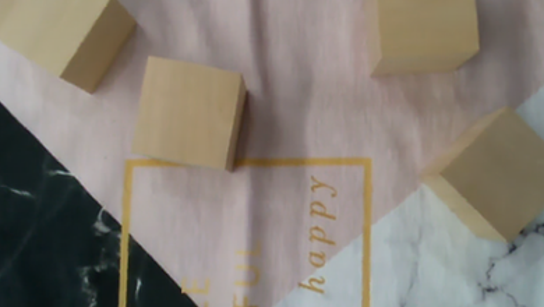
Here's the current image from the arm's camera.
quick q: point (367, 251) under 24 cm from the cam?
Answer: Nope.
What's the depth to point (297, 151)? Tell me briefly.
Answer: Depth: 43.8 cm.
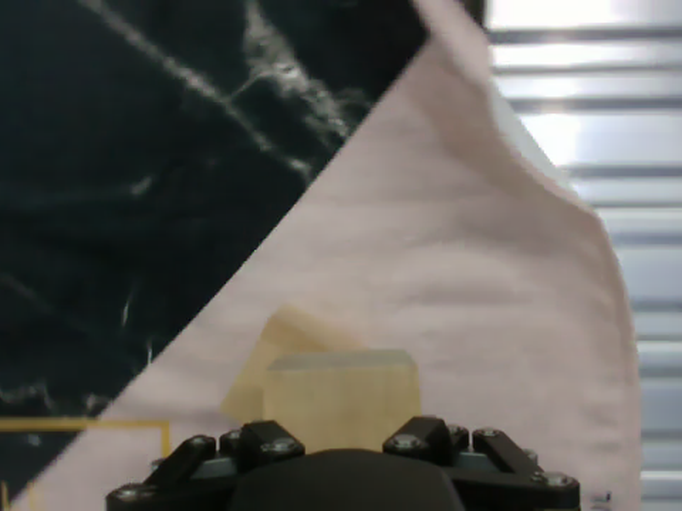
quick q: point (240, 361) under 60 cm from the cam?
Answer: Yep.
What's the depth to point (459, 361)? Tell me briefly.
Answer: Depth: 39.4 cm.
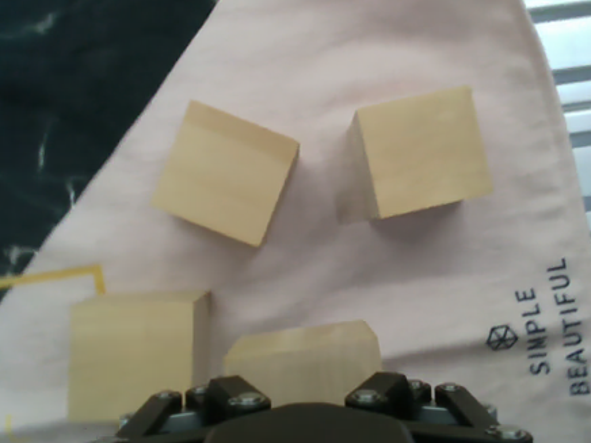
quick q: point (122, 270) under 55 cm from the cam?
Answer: Yep.
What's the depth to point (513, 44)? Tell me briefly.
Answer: Depth: 35.9 cm.
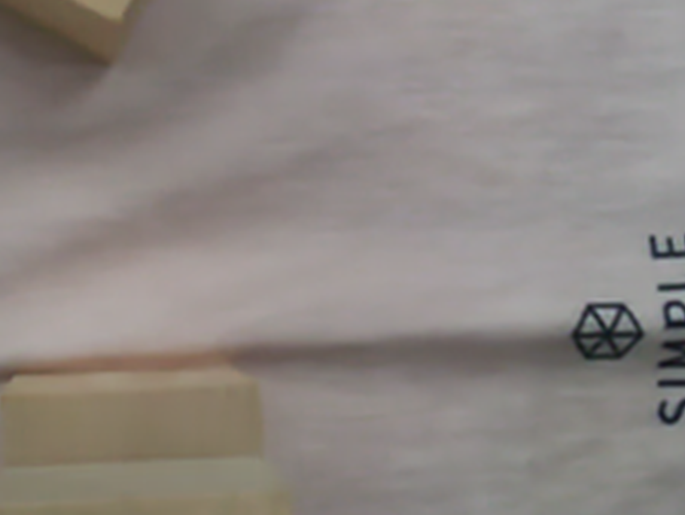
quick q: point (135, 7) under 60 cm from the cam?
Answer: Yep.
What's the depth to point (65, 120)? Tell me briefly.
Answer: Depth: 36.3 cm.
